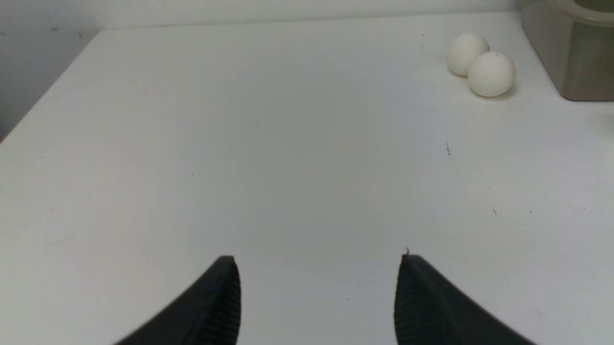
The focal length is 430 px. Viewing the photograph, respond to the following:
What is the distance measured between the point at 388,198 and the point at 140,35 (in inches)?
15.95

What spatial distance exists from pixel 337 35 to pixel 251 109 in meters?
0.17

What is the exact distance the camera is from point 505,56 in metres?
0.38

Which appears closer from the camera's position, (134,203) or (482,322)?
(482,322)

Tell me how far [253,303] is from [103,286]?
0.10 meters

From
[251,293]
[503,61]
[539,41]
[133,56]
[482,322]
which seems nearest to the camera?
[482,322]

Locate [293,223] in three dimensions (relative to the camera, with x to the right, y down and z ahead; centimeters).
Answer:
(-1.1, 3.2, 30.6)

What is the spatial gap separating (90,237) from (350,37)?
354 millimetres

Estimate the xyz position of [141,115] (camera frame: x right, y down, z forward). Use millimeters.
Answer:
(-161, -60, 417)

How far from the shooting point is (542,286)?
10.22 inches

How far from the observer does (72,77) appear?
0.48m

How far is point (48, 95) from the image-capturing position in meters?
0.45

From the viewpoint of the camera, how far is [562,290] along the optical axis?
257mm

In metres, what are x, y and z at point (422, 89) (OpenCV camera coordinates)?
(0.109, -0.086, 0.420)

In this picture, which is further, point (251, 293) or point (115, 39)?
point (115, 39)

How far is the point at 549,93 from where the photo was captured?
1.317 feet

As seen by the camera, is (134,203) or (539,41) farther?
(539,41)

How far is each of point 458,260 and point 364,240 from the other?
0.06m

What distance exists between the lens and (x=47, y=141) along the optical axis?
39.5 cm

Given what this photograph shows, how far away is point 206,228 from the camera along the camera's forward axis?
0.31 meters

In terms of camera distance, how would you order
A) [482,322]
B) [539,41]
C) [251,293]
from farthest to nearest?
1. [539,41]
2. [251,293]
3. [482,322]

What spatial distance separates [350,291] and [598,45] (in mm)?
269

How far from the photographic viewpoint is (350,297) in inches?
10.27
